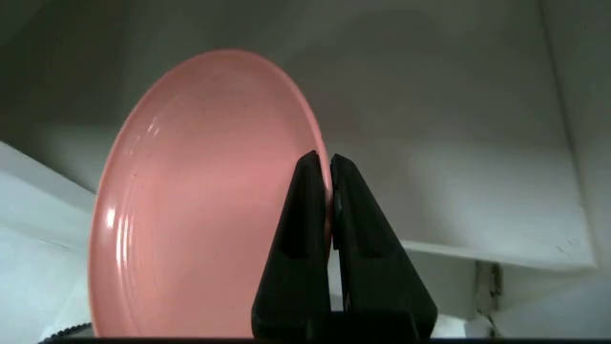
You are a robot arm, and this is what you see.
Is the point at (185, 109) less than 0.3 metres out from the lens?

Yes.

distance from the point at (487, 148) to the point at (461, 296) in meters?

About 0.266 metres.

Figure out whether the point at (328, 78) or the point at (170, 149) is nearer the camera.

The point at (170, 149).

